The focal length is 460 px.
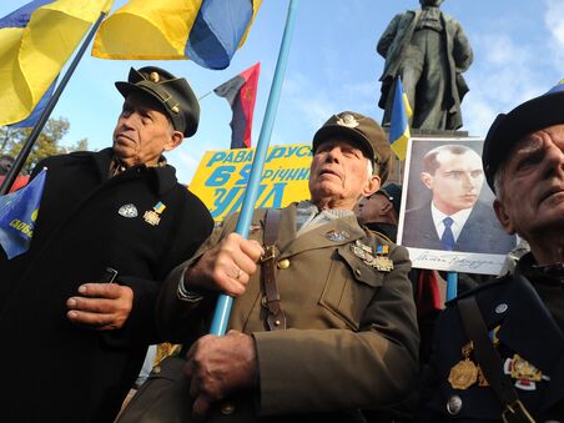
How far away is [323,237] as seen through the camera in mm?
2118

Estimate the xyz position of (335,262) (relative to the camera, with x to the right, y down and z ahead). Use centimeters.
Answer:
(24, 23, 201)

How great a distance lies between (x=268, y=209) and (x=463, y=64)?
23.1ft

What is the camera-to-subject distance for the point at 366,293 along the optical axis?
1.94 m

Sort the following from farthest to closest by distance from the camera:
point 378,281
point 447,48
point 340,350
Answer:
point 447,48, point 378,281, point 340,350

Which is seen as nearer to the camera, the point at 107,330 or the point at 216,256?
the point at 216,256

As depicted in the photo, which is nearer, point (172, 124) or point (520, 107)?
point (520, 107)

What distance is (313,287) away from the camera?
6.23 ft

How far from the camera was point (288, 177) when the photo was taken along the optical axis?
8.69 meters

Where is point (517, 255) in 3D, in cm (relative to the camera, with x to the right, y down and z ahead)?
(161, 30, 305)

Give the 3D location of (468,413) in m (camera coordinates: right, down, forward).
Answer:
(0.59, 0.64, 1.42)

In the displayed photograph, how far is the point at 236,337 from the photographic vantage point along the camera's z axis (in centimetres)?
161

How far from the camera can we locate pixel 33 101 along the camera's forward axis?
2.76 metres

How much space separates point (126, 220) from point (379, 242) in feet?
4.34

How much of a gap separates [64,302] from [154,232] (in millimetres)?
542

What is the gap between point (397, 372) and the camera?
164 cm

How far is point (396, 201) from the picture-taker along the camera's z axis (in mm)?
4378

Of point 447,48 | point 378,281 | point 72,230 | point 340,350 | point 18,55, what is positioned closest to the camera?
point 340,350

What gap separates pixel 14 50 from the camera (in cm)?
292

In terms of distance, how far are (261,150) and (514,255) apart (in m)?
1.96

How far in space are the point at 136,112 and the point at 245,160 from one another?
625 cm

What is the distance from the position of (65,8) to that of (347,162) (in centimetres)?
187

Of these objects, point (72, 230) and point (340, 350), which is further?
point (72, 230)
